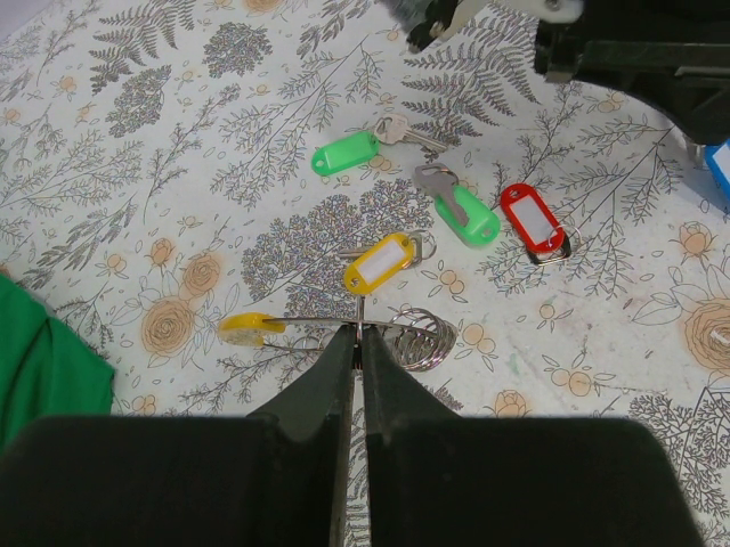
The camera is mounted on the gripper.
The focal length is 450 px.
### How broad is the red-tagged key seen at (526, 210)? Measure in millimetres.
23 mm.

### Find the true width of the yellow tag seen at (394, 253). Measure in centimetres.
2.1 cm.

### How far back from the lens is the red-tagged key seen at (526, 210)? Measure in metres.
0.263 m.

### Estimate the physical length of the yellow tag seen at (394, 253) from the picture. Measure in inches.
1.9 in.

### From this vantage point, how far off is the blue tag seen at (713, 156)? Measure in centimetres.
23.5 cm.

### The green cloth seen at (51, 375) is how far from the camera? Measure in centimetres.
27.7 cm.

